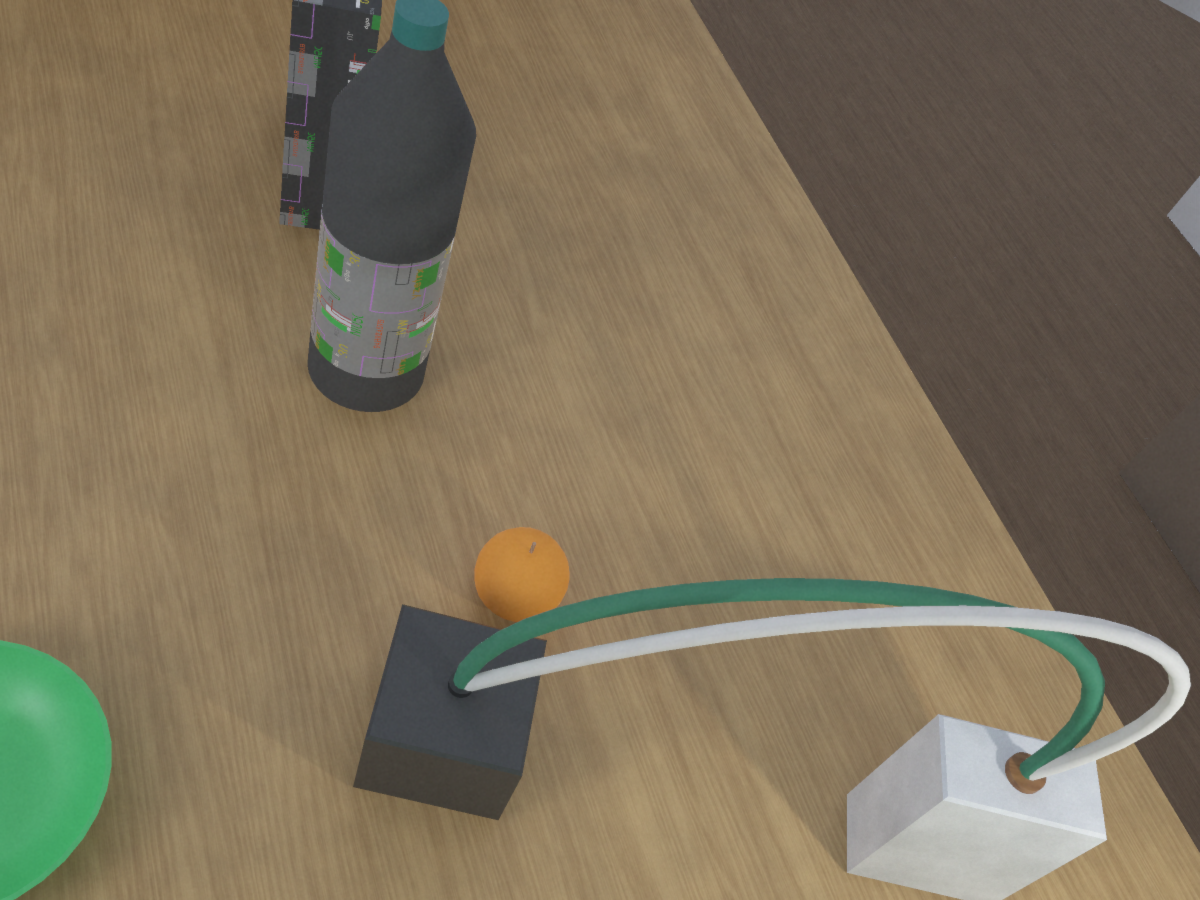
Input: Estimate depth: pixel x=450, y=298.
[A] 96 cm [B] 152 cm
Output: A
Input: In the actual world, the bottle at x=389, y=215 is how far from pixel x=343, y=139?
[A] 10 cm [B] 5 cm
Output: B
Input: So how far is pixel x=1033, y=888 from pixel x=1029, y=836?
[A] 52 cm [B] 26 cm [C] 101 cm [D] 13 cm
Output: D
Input: please estimate depth for pixel x=343, y=139
[A] 40 cm [B] 70 cm
Output: B
Input: Which is closer to where the photo was taken from, pixel x=902, y=881 or pixel x=593, y=207?
[A] pixel x=902, y=881 [B] pixel x=593, y=207
Output: A
